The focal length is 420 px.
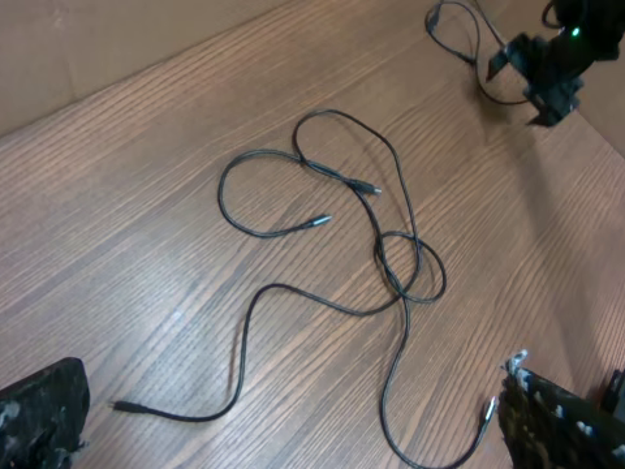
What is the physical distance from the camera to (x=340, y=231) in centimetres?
55.2

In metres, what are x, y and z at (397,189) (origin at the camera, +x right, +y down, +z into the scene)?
(0.122, -0.064, 0.610)

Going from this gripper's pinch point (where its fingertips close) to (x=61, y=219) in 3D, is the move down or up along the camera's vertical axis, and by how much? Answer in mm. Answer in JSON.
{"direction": "up", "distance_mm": 50}

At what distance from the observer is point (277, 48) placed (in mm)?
629

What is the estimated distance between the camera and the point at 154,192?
485mm

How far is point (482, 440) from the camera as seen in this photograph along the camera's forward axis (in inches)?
20.13

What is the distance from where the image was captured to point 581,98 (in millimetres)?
822

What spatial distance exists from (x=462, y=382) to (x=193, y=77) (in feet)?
1.727

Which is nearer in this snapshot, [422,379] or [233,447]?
[233,447]

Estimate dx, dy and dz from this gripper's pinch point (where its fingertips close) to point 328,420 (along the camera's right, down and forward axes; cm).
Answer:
(2.1, 16.8, 36.5)

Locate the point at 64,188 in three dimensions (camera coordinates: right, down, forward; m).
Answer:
(-0.271, -0.051, 0.452)

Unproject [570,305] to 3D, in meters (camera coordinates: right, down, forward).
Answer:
(0.388, 0.107, 0.643)

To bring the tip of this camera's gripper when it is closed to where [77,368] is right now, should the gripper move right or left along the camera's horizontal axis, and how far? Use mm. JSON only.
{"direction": "left", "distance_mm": 47}

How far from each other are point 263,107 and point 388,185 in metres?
0.206

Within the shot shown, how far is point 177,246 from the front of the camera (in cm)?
47.2

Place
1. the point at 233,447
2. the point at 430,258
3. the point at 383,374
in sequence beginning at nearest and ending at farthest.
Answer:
the point at 233,447 < the point at 383,374 < the point at 430,258

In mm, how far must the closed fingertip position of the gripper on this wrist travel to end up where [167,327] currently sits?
378

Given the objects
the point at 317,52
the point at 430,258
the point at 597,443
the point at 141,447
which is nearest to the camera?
the point at 597,443

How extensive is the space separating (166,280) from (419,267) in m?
0.325

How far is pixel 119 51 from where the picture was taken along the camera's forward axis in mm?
481

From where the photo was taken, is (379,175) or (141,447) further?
(379,175)

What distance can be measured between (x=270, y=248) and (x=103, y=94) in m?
0.277

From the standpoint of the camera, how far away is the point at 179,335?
43.9cm

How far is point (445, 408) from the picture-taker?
1.680ft

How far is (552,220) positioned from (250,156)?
0.500m

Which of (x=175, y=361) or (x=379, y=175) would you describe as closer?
(x=175, y=361)

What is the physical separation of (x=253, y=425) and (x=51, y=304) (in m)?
0.236
